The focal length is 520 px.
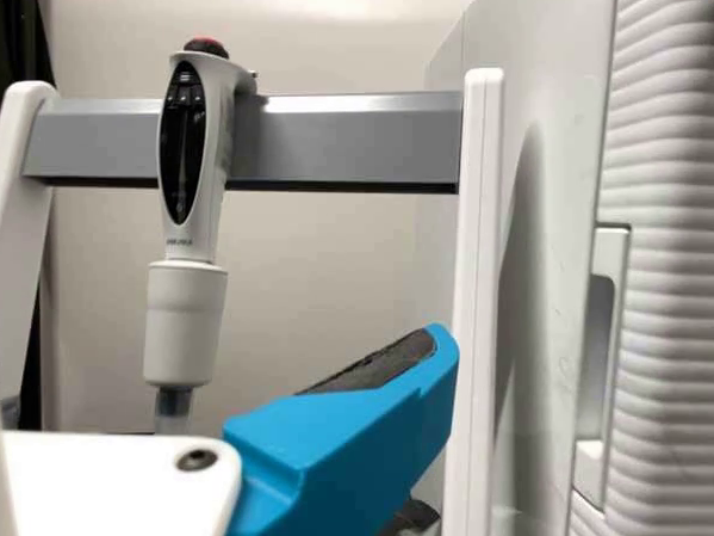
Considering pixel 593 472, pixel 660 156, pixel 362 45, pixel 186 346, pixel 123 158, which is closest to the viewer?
pixel 660 156

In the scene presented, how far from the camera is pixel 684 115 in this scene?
0.177 m

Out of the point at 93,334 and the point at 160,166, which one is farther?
the point at 93,334

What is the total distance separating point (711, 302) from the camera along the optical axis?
0.586 ft

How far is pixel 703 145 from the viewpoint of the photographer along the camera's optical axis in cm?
17.5

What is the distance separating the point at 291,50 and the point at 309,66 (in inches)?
1.80

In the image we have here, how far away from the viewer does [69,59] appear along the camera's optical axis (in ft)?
3.556

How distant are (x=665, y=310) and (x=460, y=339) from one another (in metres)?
0.081

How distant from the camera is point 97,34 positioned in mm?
1066

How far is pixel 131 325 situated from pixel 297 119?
3.001 ft

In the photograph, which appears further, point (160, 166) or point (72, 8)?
point (72, 8)

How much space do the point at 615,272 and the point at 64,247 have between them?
112.5 centimetres

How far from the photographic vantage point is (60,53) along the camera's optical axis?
1088 mm

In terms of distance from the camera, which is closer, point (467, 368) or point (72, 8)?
point (467, 368)

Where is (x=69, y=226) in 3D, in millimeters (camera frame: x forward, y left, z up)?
(1073, 581, 84)

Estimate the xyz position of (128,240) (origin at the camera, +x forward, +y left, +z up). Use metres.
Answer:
(1.043, 0.452, 0.054)

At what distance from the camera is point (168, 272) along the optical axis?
24.4cm

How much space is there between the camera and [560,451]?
0.231 meters

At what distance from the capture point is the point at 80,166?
11.72 inches

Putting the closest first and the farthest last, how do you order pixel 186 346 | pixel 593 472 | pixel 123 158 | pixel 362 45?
pixel 593 472 → pixel 186 346 → pixel 123 158 → pixel 362 45

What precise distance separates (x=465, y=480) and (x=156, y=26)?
108.3 cm

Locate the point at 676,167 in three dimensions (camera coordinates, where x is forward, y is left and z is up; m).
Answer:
(0.178, -0.109, 0.034)

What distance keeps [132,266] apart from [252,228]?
261 millimetres
